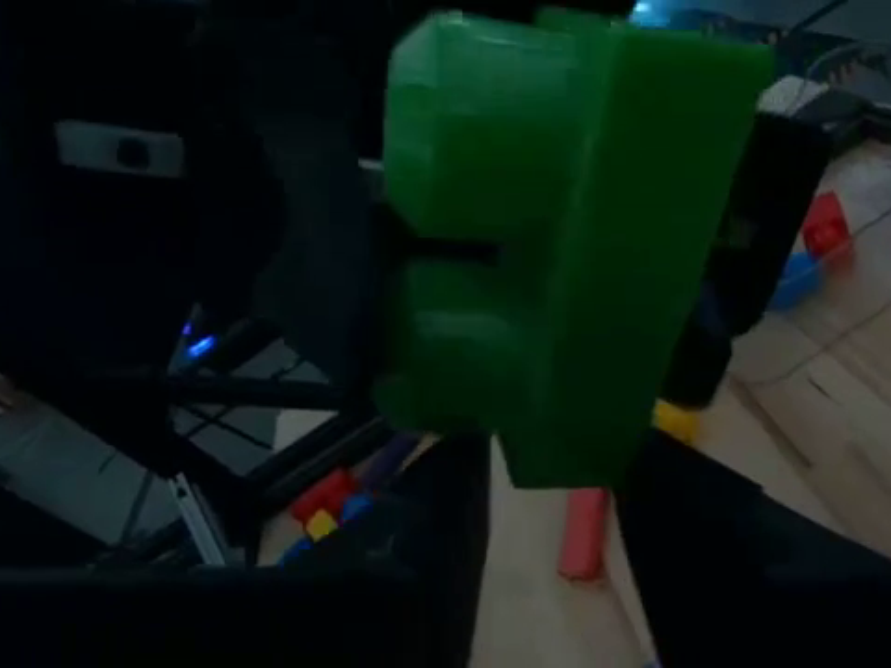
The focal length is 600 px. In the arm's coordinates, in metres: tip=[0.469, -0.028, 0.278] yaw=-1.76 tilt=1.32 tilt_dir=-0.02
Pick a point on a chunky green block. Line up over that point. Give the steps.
Chunky green block: at (568, 123)
Going straight down, the gripper lands at: (554, 439)
Offset right in the image ~ 0.029 m
Offset up in the image ~ -0.003 m
Image right, in the arm's axes = (cos(yaw), sin(yaw)) = (cos(-1.76), sin(-1.76)) = (-0.188, -0.982)
Image up, in the arm's axes = (-sin(yaw), cos(yaw)) = (0.982, -0.188)
Move = offset right * image right + offset up * image up = 0.029 * (-0.188, -0.982) + (-0.003) * (0.982, -0.188) = (-0.008, -0.028) m
Goal = tip + move = (0.469, -0.028) + (-0.008, -0.028) = (0.461, -0.056) m
Distance to move = sqrt((-0.008)**2 + (-0.028)**2) = 0.029 m
Lined up already (within 0.02 m)? 0.029 >= 0.02, so no
